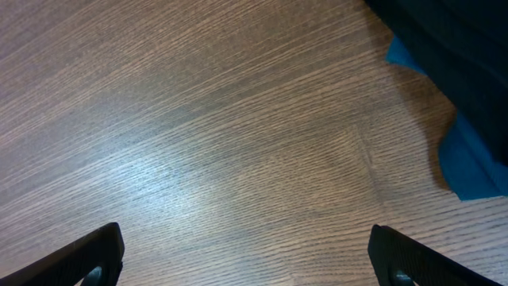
how far forward along the tool axis is the blue fabric @ <475, 175> relative to the finger tips
Roughly 5.5 cm ahead of the tips.

Please say if the blue fabric @ <475, 175> is on the left or right of the tool.
It's right for the blue fabric @ <475, 175>.

